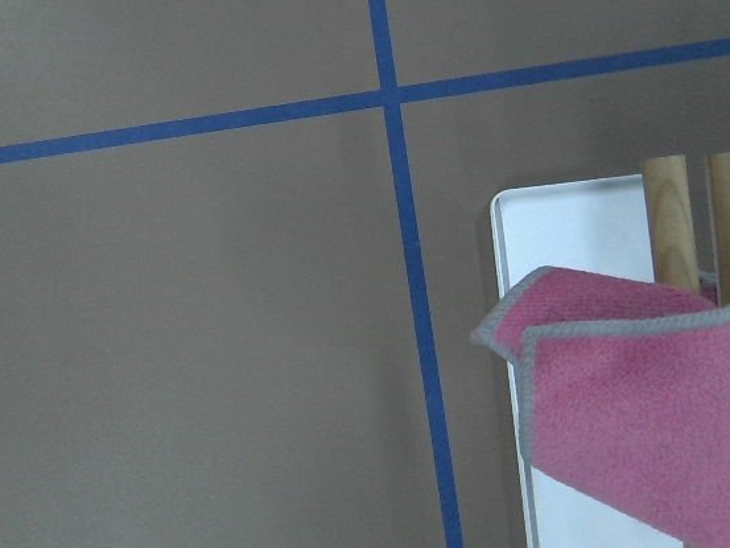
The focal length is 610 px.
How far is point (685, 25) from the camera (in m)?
0.358
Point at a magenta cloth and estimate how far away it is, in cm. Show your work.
Pixel: (630, 369)
Opposite edges: (609, 277), (609, 503)
Apparent span = 503 - 277 = 226 px
Real span ≈ 8.1 cm
Depth = focal length * real span / apparent span = 610 * 8.1 / 226 = 21.9 cm
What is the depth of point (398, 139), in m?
0.365
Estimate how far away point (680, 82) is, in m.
0.358
